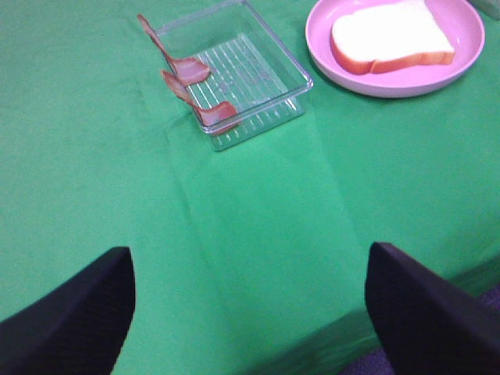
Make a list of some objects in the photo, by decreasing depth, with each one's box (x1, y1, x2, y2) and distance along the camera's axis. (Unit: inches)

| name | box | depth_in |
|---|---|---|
| clear plastic container | [155, 0, 313, 151] | 20.0 |
| pink plate | [305, 0, 484, 98] | 19.2 |
| bread slice | [331, 0, 455, 74] | 18.8 |

